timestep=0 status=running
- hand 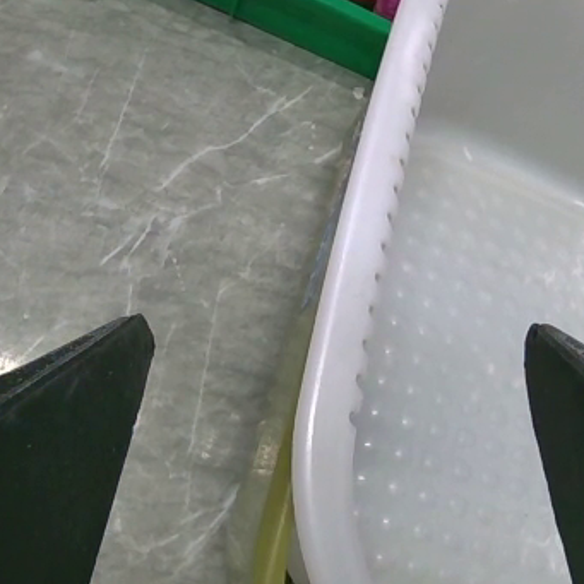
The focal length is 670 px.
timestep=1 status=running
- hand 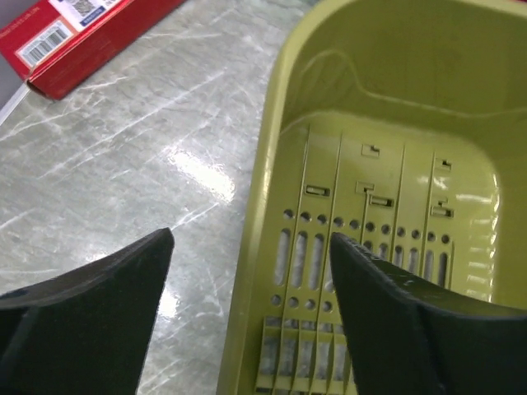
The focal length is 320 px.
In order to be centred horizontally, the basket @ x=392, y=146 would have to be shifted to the left.
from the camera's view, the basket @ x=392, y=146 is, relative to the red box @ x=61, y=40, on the right.
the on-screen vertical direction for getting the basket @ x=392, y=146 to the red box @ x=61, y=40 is up
